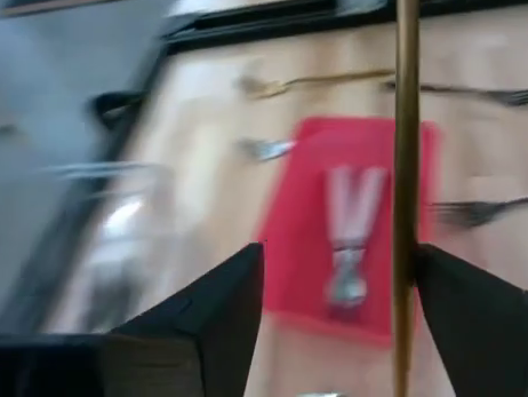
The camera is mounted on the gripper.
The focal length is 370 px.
### The gripper needs to line up with the gold utensil seen at (260, 88); what side-to-side move does that take? Report lengths in inches.
2.9 inches left.

### Give the along-axis distance from the fingertip plane to the gold utensil seen at (260, 88). Report lengths in inches.
About 16.4 inches.

